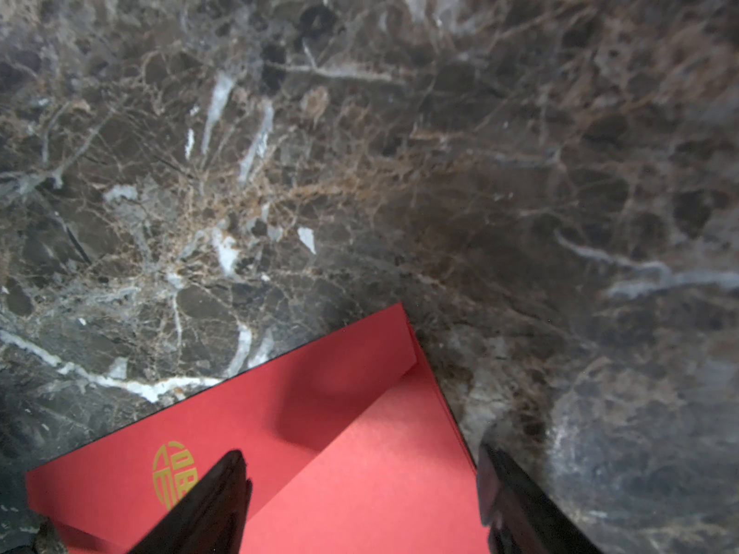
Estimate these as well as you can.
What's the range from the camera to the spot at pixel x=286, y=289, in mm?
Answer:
~103 mm
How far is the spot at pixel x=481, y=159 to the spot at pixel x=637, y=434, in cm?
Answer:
~8.1 cm
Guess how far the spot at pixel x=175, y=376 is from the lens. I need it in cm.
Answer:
~12.1 cm
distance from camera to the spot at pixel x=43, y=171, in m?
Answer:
~0.119 m
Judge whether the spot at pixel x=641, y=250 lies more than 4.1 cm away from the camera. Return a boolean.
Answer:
true
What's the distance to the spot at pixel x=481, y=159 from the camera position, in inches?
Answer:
~3.3 in
